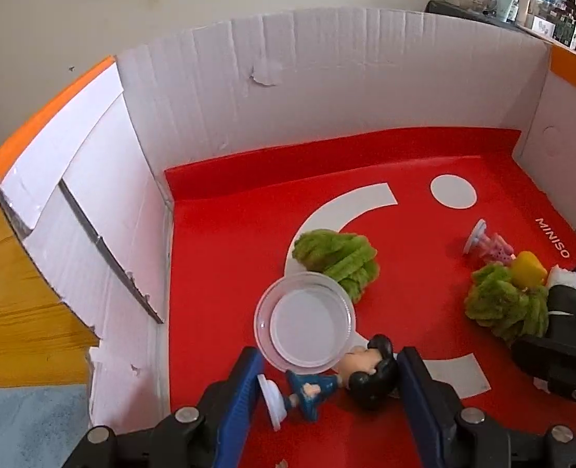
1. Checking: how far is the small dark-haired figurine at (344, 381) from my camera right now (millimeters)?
107
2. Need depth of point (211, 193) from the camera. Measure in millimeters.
200
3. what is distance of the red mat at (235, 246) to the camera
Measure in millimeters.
174
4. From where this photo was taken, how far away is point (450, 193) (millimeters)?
187
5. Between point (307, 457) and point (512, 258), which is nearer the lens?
point (307, 457)
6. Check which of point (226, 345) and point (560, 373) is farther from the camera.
point (226, 345)
